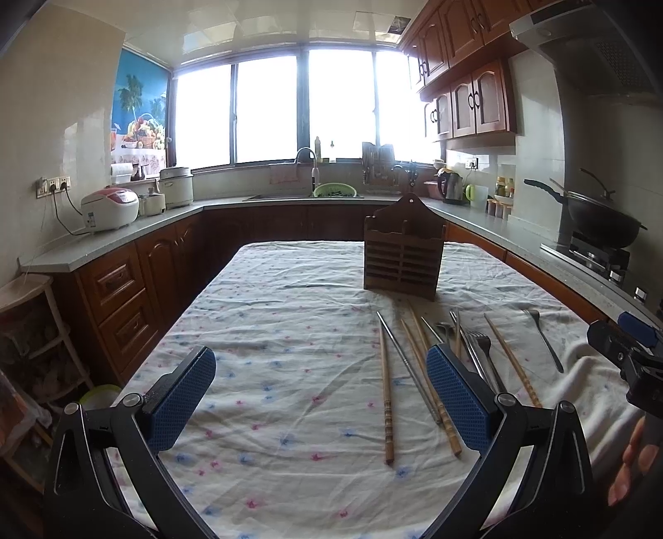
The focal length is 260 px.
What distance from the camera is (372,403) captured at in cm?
23.6

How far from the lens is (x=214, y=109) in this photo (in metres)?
1.947

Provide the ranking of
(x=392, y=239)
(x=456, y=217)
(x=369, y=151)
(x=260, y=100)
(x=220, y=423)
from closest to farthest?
(x=220, y=423) → (x=392, y=239) → (x=456, y=217) → (x=369, y=151) → (x=260, y=100)

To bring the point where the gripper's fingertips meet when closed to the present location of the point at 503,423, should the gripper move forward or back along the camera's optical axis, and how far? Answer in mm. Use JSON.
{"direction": "back", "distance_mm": 82}

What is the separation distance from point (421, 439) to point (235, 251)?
165.9cm

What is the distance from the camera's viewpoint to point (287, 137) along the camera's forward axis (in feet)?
6.818

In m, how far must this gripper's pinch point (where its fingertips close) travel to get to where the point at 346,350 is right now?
0.205

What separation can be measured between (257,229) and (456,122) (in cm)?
151.4

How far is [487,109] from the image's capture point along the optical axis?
3.066 ft

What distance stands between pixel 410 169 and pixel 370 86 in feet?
3.155

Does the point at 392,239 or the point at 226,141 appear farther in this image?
the point at 226,141

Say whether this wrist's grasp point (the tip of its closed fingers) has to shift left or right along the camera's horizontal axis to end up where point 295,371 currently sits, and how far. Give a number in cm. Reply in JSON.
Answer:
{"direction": "left", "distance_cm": 2.8}

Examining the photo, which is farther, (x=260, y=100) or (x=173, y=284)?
(x=260, y=100)

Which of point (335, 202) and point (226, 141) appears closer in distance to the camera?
point (335, 202)

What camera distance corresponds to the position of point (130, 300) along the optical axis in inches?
34.73

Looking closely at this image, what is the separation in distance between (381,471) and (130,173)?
2.069 metres

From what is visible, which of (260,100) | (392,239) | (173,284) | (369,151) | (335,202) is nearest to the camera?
(392,239)

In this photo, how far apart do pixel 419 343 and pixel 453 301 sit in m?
0.161

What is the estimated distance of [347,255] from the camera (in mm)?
671

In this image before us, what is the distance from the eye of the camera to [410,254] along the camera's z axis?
43.1 centimetres

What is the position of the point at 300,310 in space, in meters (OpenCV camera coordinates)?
(-0.030, 0.063, 0.415)

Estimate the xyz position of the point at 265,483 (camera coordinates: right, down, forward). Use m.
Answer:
(-0.043, 0.169, 0.150)

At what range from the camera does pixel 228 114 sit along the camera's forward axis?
1.973 m

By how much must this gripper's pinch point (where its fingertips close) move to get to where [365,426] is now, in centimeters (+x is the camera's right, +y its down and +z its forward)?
(4.4, 11.1, 7.8)

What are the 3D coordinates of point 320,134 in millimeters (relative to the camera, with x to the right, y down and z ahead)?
(14, -1223, 2055)

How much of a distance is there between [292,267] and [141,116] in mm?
2132

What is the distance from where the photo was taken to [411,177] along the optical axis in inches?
69.22
